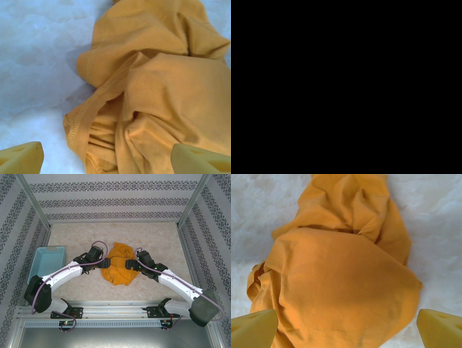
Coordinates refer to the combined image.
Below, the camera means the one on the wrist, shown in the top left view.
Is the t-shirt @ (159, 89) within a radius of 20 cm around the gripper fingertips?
Yes.
